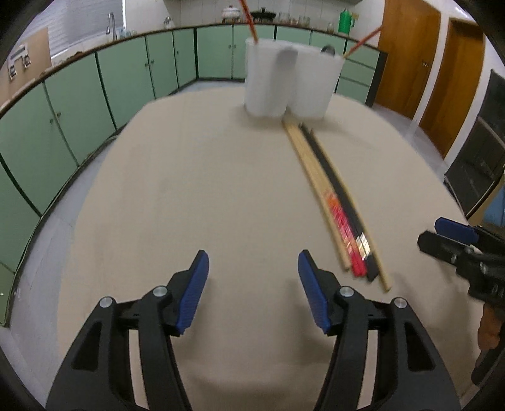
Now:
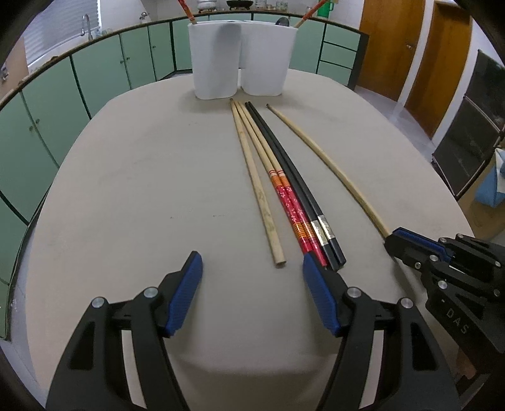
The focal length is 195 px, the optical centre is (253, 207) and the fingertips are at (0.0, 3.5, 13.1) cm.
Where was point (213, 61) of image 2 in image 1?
[270, 83]
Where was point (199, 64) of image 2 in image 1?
[256, 84]
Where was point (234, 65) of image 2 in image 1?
[288, 88]
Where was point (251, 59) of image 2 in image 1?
[300, 83]
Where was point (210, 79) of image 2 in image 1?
[265, 99]
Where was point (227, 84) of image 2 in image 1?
[279, 105]
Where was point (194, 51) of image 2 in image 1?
[253, 71]
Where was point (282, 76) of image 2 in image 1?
[327, 102]
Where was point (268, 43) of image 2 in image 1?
[318, 70]
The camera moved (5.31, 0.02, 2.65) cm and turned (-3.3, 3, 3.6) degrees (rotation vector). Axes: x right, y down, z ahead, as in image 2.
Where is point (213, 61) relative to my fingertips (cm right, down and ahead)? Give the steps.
In image 1: (270, 83)
Lens distortion: too large to triangulate
Estimated depth ~ 20.2 cm
Right of the camera ~ -5.4 cm
Down from the camera ~ -19.4 cm
Offset = (right, down, depth) - fingertips = (-5.4, -19.4, 20.2) - (0.0, 3.5, 13.1) = (-5.4, -22.9, 7.1) cm
Between the fingers? no
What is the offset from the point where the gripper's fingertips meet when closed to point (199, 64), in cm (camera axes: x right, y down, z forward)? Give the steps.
In image 1: (256, 84)
Lens distortion: too large to triangulate
Estimated depth ~ 20.4 cm
Right of the camera ~ -7.3 cm
Down from the camera ~ -19.3 cm
Offset = (right, down, depth) - fingertips = (-7.3, -19.3, 20.4) - (0.0, 3.5, 13.1) = (-7.3, -22.8, 7.3) cm
Between the fingers? no
